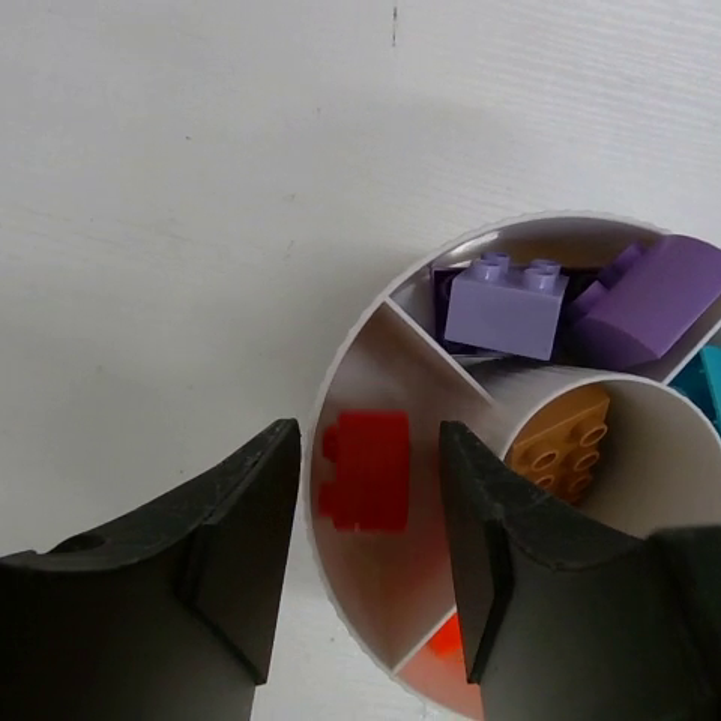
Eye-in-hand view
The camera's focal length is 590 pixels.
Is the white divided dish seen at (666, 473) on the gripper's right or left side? That's right.
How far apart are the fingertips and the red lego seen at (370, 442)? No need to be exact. It measures 11 mm.
